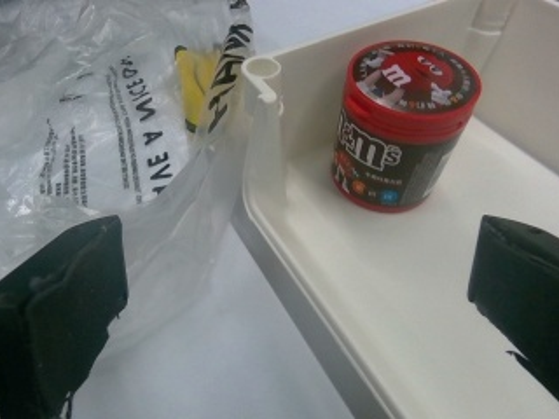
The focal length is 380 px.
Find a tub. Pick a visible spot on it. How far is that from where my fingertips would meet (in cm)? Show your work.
Where the fingertips would meet: at (294, 231), depth ≈ 11.2 cm
Tub: at (406, 123), depth ≈ 17.2 cm
Ahead = object depth − fingertip depth = 17.2 − 11.2 = 6.0 cm
Right of the fingertips ≈ 5.5 cm
Down from the fingertips ≈ -4.6 cm
Distance = √(ahead² + right² + down²) = √(6.0² + 5.5² + (-4.6)²) = 9.3 cm
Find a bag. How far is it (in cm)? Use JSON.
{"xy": [27, 131], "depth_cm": 25.8}
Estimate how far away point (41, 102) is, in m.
0.261
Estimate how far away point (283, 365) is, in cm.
17.6
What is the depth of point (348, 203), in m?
0.230
